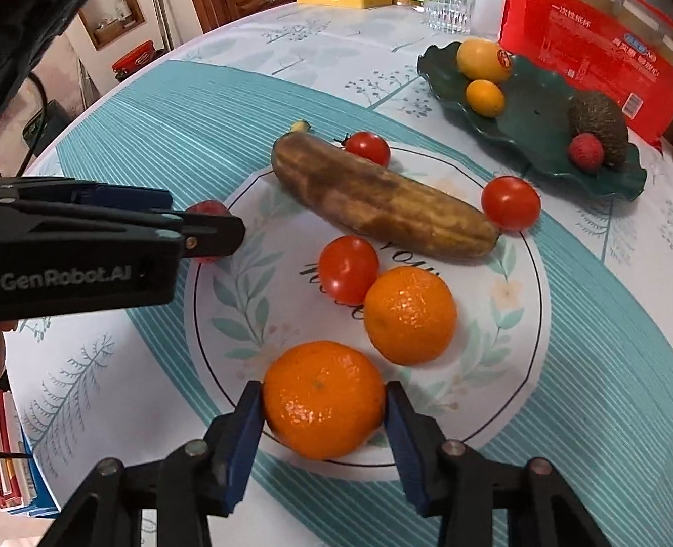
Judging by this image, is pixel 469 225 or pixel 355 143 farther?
pixel 355 143

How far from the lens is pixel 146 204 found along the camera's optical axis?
0.491ft

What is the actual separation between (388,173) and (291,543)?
0.180 meters

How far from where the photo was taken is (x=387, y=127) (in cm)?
21.4

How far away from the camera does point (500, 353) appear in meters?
0.133

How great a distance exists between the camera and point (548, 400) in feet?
0.391

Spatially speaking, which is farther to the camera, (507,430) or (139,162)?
(139,162)

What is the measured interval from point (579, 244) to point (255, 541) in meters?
0.255

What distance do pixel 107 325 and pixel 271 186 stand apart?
0.137 metres

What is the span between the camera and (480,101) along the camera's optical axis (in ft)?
0.658

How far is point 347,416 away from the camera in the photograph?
3.82 inches

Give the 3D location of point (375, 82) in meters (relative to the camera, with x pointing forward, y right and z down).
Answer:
(0.251, 0.038, -0.182)

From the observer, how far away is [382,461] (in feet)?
0.374

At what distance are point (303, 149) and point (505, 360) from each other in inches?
5.92

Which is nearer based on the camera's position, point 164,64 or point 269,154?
point 269,154

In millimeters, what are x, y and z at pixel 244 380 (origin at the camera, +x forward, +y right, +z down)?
(134, -43, 49)

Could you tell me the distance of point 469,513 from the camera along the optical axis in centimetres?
4.8

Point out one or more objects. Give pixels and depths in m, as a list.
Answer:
- white plate (519, 365): 0.129 m
